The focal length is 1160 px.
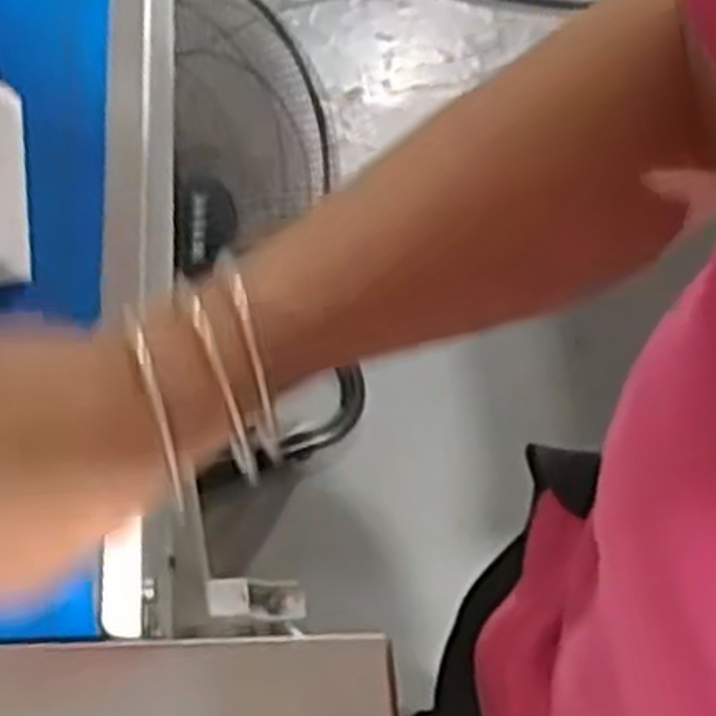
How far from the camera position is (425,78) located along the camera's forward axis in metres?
1.584

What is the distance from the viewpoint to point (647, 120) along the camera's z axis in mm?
373

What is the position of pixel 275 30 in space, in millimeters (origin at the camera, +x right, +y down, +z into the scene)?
(-86, -334, 1209)

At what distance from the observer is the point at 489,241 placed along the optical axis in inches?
14.44

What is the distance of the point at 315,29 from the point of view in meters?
1.676

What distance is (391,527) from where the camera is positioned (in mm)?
1362

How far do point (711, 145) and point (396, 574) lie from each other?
1051 millimetres

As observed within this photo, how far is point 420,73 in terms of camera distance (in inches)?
62.18

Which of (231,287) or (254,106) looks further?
(254,106)

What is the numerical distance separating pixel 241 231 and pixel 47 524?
83.3 cm

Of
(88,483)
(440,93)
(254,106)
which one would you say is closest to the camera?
(88,483)

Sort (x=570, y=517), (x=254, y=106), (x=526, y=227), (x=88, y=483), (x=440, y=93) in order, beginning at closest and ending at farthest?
(x=88, y=483) < (x=526, y=227) < (x=570, y=517) < (x=254, y=106) < (x=440, y=93)

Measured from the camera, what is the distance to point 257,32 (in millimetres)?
1176

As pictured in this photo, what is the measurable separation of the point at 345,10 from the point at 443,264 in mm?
1407

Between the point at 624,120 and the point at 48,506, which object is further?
the point at 624,120

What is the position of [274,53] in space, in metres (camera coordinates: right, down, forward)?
(-0.086, -0.305, 1.187)

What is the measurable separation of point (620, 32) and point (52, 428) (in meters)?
0.216

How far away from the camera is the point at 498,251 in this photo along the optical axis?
0.370m

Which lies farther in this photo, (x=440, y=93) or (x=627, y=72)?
(x=440, y=93)

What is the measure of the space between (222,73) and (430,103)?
54.5 centimetres

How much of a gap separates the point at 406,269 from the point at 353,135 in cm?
127.1

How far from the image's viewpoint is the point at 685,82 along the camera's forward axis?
1.231 feet

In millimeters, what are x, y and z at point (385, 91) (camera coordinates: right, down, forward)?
(34, -352, 1581)
